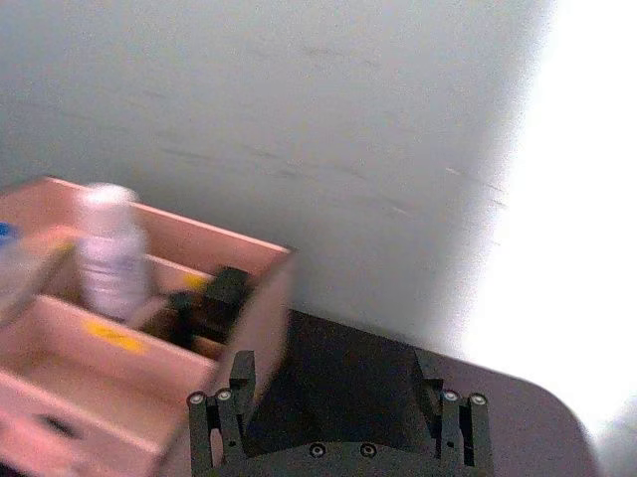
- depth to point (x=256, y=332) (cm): 30.6
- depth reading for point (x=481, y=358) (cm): 45.0
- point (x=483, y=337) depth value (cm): 43.8
